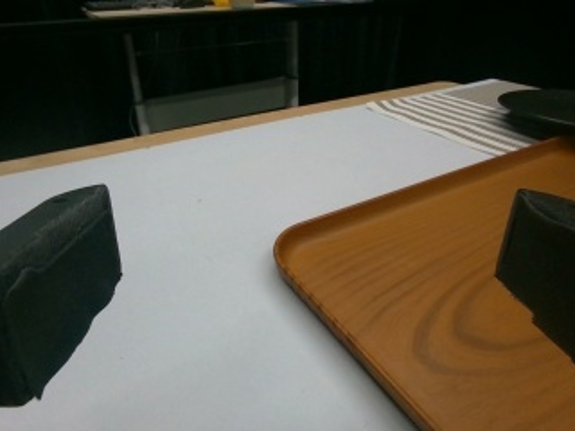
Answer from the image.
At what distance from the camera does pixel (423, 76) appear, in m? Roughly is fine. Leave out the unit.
1.56
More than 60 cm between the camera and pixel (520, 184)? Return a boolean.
False
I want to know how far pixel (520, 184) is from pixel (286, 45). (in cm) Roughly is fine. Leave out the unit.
159
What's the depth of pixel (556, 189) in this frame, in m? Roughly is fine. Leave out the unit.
0.33
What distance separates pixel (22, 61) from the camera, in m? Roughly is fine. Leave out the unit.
1.49
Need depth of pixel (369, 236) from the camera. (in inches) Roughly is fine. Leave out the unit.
11
